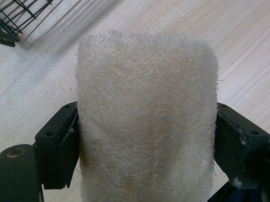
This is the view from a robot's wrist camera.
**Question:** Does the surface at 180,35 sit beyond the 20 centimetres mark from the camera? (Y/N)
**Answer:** N.

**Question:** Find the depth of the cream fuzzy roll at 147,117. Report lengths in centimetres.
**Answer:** 7

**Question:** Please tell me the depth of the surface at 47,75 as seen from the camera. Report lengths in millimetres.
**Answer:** 127

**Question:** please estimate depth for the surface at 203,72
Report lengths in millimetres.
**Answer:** 73

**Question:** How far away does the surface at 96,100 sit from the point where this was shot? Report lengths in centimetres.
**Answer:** 7

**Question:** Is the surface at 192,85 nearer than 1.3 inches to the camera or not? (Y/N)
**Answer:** N.

